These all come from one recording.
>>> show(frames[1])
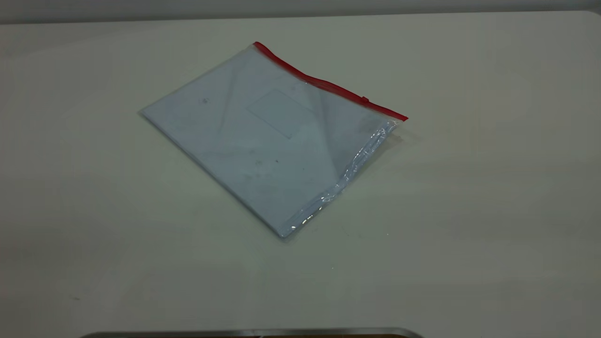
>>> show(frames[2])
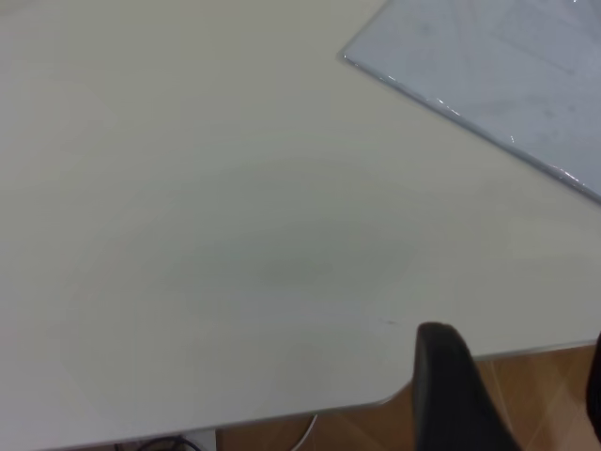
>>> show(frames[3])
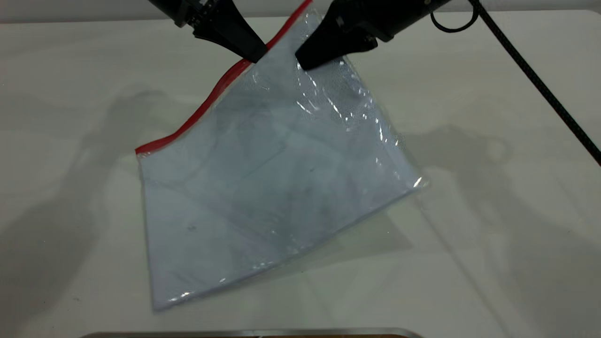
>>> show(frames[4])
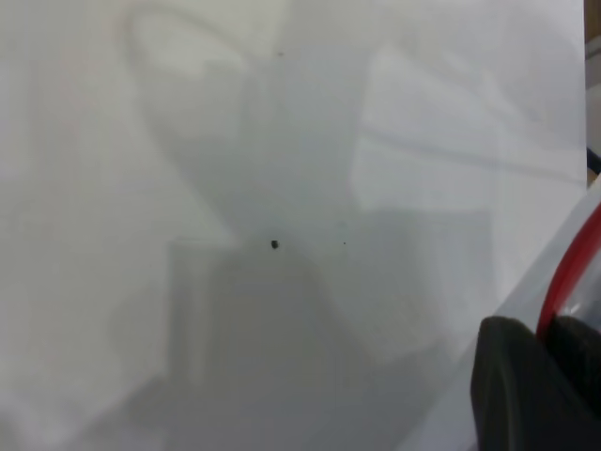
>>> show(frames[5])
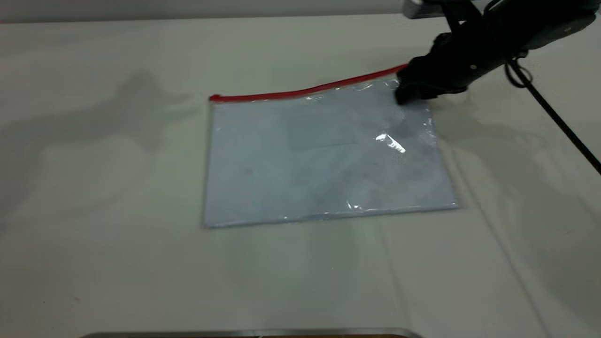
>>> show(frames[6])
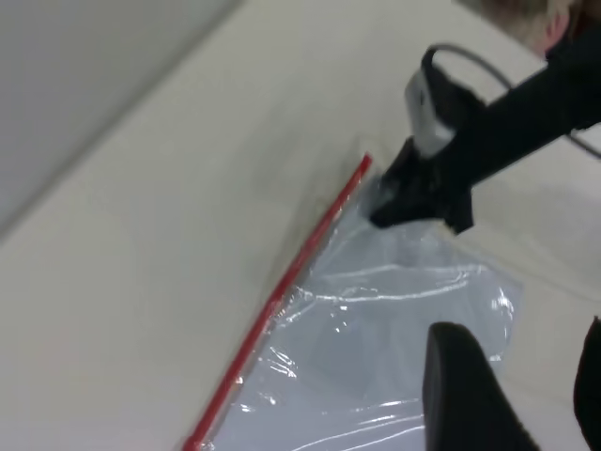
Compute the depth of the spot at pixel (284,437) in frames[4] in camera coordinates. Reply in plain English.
That's 0.269 m.
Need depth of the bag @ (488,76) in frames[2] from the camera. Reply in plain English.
Roughly 0.587 m from the viewpoint.
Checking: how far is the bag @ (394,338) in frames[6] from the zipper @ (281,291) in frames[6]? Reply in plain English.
I get 0.123 m.
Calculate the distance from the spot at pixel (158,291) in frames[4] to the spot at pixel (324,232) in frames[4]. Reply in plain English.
I'd say 0.099 m.
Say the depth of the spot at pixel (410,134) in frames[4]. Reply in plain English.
Around 0.381 m.
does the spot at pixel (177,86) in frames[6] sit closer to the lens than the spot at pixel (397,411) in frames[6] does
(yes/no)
No.
